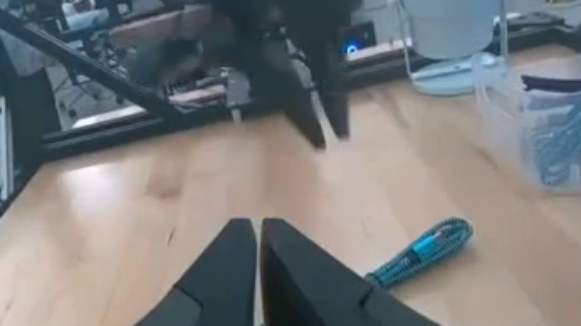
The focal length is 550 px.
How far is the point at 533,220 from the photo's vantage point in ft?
1.370

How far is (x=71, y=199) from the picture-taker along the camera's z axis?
2.026ft

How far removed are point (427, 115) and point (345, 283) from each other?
1.879ft

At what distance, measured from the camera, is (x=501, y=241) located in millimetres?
400

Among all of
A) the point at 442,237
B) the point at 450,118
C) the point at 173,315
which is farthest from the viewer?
the point at 450,118

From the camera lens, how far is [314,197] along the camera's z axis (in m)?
0.509

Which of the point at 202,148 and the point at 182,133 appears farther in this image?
the point at 182,133

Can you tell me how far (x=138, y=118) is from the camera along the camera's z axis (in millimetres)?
784

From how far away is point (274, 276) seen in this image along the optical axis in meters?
0.093

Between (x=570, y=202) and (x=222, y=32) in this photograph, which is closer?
(x=222, y=32)

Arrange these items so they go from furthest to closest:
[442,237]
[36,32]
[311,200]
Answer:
[36,32] > [311,200] > [442,237]

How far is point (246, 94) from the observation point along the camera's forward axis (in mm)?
757

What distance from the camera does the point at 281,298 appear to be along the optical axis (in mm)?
91

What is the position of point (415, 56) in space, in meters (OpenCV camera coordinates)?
(0.155, -0.136, 0.736)

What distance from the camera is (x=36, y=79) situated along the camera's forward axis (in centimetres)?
72.7

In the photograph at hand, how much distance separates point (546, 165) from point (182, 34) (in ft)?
0.969

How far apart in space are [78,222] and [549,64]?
0.569 meters

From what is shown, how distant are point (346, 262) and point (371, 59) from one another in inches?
17.89

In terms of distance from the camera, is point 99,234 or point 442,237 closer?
point 442,237

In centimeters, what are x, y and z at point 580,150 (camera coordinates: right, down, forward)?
(20.7, -0.9, 43.6)

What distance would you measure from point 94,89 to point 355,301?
743 mm

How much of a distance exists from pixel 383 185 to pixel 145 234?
0.222 meters

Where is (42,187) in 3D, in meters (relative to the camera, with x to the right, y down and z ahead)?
(-0.322, 0.032, 0.673)
